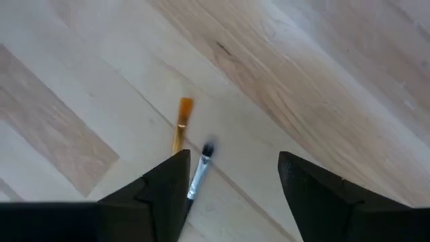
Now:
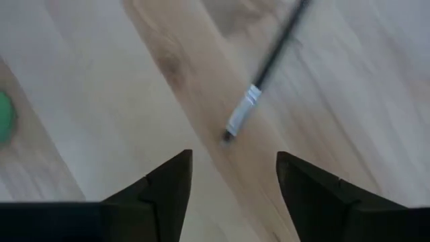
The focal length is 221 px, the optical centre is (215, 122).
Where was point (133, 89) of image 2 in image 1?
out of view
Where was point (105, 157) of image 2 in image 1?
[42, 29]
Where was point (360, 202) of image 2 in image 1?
on the gripper
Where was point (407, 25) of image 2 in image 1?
out of view
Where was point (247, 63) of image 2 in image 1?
out of view
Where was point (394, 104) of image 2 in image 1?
out of view
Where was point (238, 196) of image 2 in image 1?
[171, 13]
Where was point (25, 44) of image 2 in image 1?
out of view
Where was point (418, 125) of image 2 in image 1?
out of view
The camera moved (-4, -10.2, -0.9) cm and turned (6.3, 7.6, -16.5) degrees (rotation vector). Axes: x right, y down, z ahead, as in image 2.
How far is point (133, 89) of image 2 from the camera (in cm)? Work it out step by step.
In image 1: out of view, so can't triangulate
Depth by eye ~ 14.1 cm
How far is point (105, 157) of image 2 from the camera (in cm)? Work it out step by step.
In image 1: (42, 29)
Lens distortion: small
Corrected for the turn = (42, 29) rotated by (-6.3, -7.6, 16.5) degrees = (35, -3)
Shift in y = -3 - 157 = -160 px
Pixels from centre = -3 - 122 = -125 px
Depth = (focal length * move down - pixels from centre * move ahead) / shift = (221 * (-10.2) - (-125) * (-0.9)) / (-160) = (-2254.2 - 112.5) / (-160) = -2366.7 / (-160) = 14.8 cm
